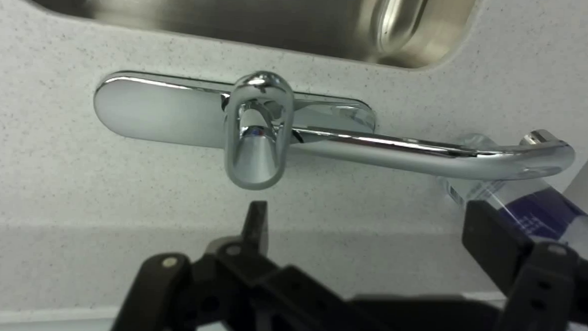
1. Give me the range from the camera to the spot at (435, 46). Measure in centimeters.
39.7 centimeters
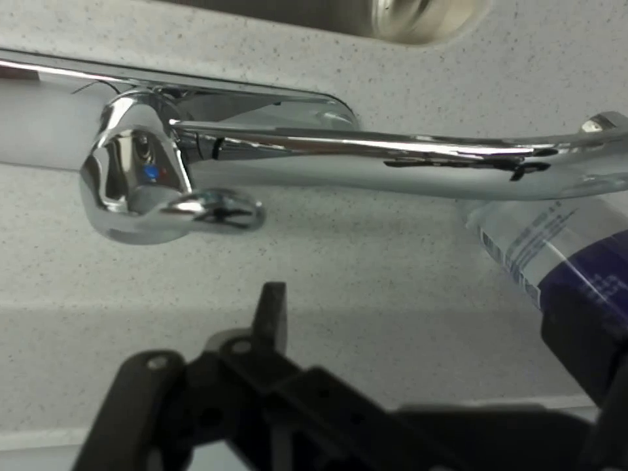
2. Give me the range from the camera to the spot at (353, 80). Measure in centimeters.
29.3 centimeters
